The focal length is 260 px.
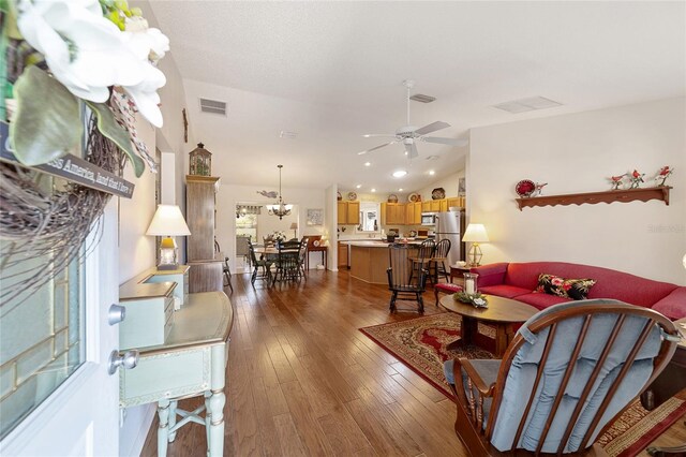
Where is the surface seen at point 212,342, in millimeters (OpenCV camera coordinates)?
(-555, 487, 1110)

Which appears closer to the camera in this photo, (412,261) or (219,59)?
(219,59)

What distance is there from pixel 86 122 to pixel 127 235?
1.31 meters

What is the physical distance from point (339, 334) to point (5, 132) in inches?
124

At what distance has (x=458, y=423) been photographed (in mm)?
1474

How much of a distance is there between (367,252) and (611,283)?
4.01 meters

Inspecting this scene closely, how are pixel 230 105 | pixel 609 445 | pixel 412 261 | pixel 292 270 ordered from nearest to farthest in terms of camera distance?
pixel 609 445 → pixel 230 105 → pixel 412 261 → pixel 292 270

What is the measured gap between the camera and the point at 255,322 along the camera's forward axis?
3531mm

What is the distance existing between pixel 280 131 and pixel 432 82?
2.65 meters

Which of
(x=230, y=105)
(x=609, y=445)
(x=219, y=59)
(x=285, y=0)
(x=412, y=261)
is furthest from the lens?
(x=412, y=261)

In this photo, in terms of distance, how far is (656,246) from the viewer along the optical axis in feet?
9.87

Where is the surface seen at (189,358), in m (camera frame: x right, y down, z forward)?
(-0.64, 0.54, 1.08)

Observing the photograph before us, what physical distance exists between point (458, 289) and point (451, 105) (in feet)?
8.21

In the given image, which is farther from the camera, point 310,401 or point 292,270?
point 292,270

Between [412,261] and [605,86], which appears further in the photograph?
[412,261]

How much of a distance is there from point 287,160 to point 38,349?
5.68 meters

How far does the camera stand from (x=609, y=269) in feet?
10.5

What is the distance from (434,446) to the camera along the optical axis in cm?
155

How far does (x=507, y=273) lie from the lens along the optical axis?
12.9 feet

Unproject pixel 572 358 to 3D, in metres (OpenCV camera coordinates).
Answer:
(0.86, 0.48, 0.97)

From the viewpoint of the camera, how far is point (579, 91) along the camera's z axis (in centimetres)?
303

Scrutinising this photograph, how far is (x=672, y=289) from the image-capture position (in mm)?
2600

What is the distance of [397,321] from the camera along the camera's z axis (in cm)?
354
